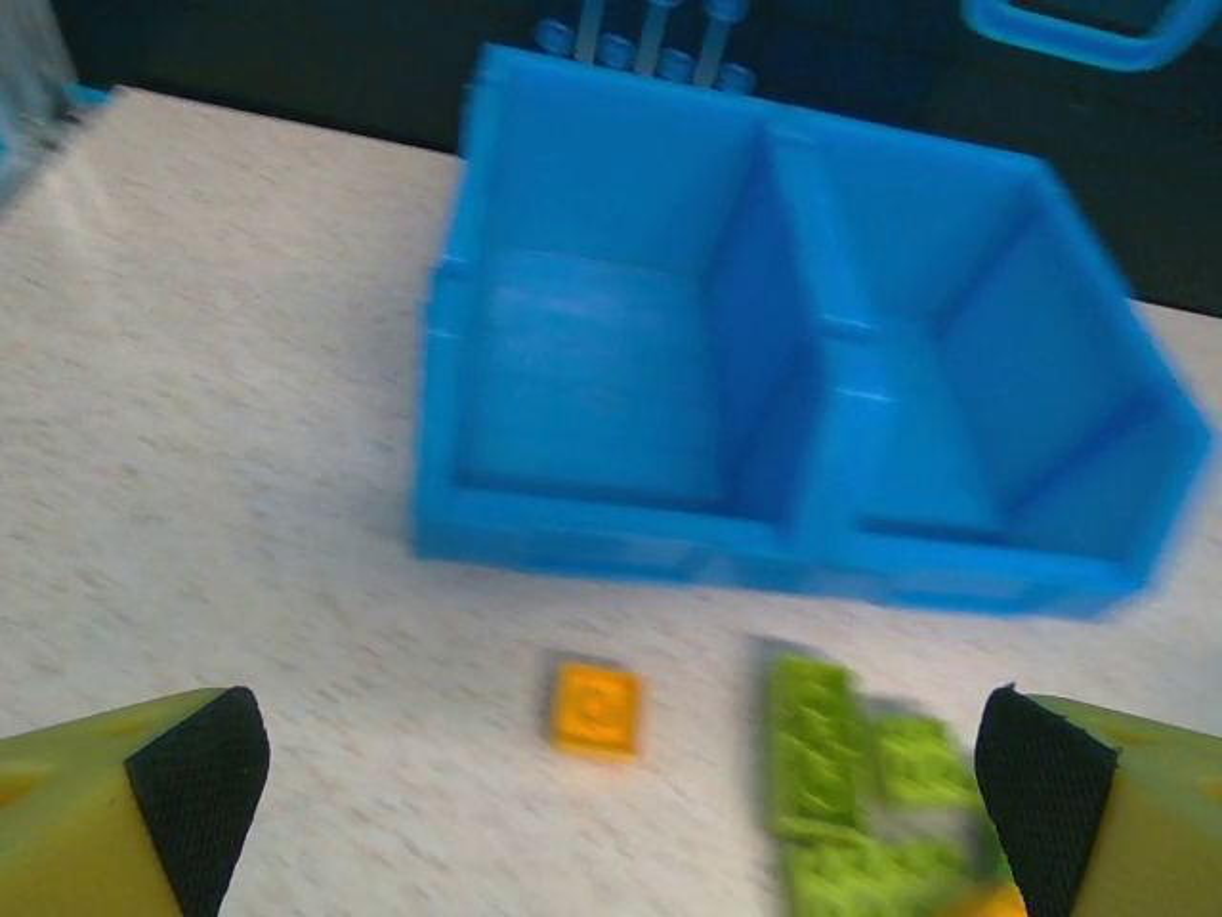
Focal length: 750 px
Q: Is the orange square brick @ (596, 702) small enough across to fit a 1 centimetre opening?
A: No.
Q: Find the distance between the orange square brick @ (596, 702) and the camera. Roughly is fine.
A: Along the camera's viewing axis, the orange square brick @ (596, 702) is 11 inches out.
